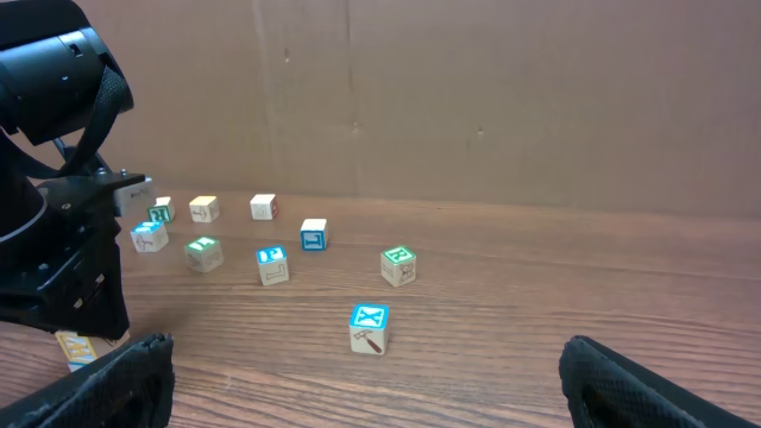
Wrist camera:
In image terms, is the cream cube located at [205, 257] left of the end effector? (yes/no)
Yes

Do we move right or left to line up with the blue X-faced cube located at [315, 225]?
That's left.

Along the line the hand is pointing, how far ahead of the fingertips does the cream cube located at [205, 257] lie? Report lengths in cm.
31.7 cm.

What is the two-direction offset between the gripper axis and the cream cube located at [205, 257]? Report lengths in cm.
You'd move 20.5 cm left and 16.5 cm down.

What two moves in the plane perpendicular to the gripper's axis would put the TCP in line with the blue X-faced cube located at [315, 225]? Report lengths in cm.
You'd move 8.1 cm left and 14.8 cm down.

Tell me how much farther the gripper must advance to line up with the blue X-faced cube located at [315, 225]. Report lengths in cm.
36.9 cm or so.

